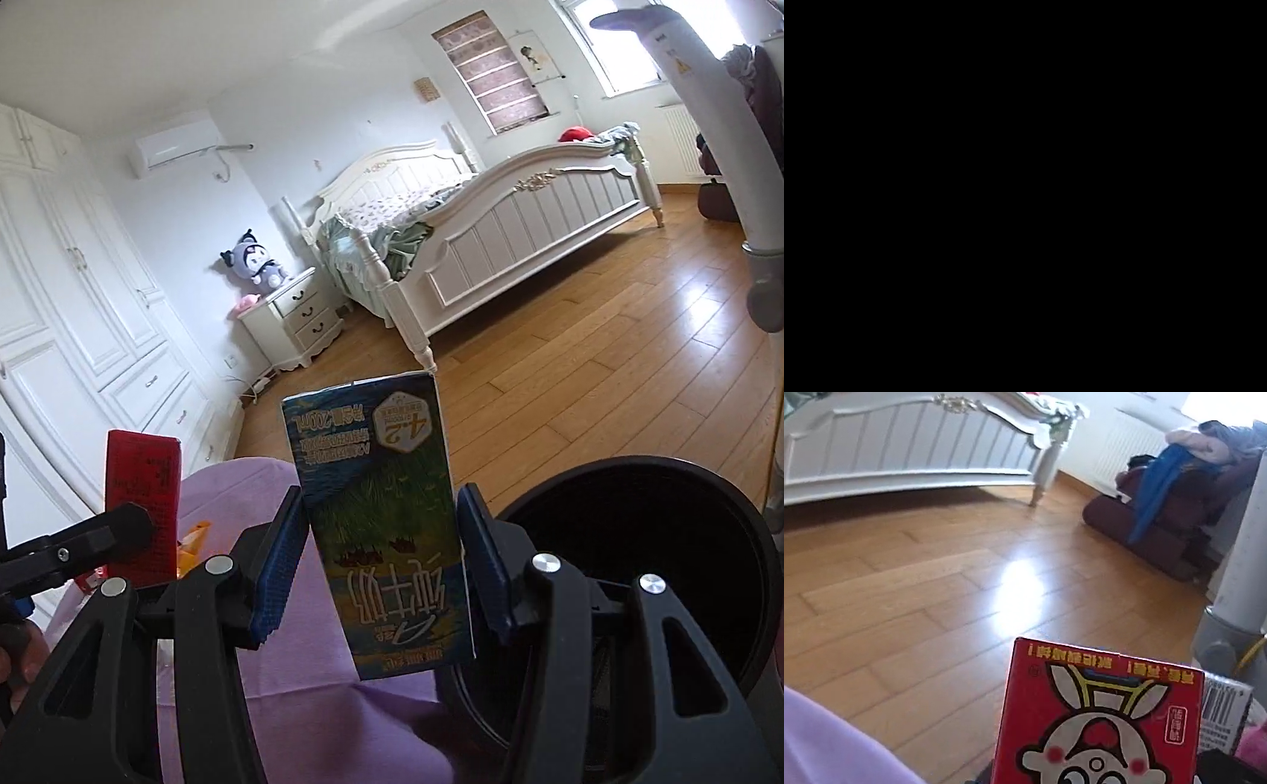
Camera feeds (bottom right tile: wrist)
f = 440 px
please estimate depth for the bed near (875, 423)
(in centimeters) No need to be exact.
150cm
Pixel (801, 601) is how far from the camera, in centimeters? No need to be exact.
118cm
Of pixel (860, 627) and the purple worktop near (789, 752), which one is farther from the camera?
pixel (860, 627)
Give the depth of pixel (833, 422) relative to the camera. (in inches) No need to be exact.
53in
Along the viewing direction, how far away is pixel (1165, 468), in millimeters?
2350mm
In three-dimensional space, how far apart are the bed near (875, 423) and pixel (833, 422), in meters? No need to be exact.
0.19m
